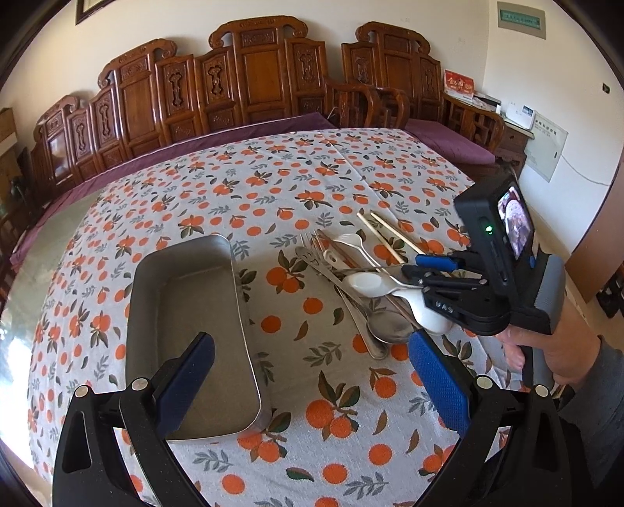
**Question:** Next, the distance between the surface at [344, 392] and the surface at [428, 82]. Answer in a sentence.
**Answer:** The vector from the surface at [344, 392] to the surface at [428, 82] has a length of 68.3 in.

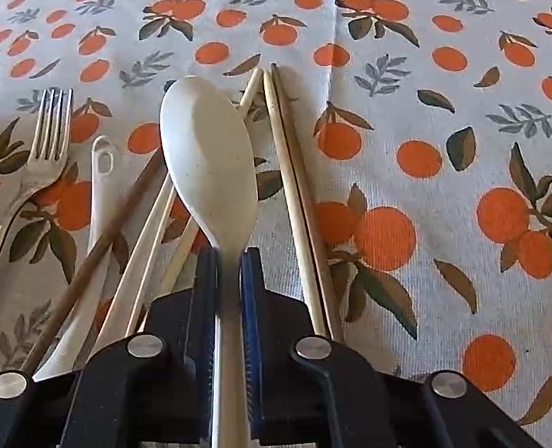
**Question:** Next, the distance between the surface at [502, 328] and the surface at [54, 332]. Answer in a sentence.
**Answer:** The vector from the surface at [502, 328] to the surface at [54, 332] has a length of 6.8 in.

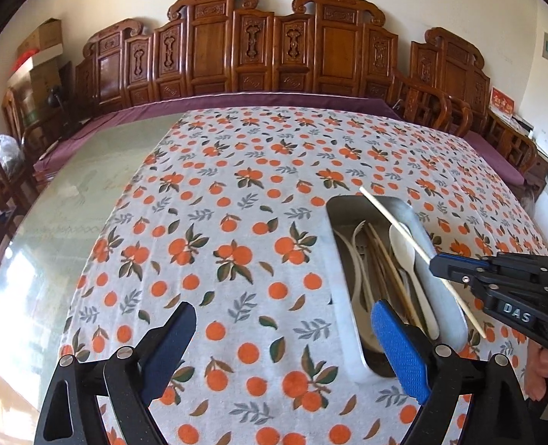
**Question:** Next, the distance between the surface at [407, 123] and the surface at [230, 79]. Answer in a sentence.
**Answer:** The vector from the surface at [407, 123] to the surface at [230, 79] has a length of 37.5 in.

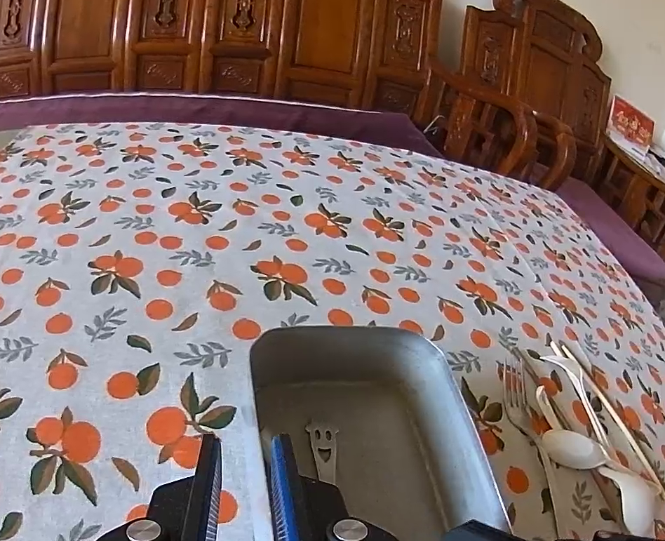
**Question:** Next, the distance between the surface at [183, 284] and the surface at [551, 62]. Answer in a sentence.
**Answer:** The vector from the surface at [183, 284] to the surface at [551, 62] has a length of 62.5 in.

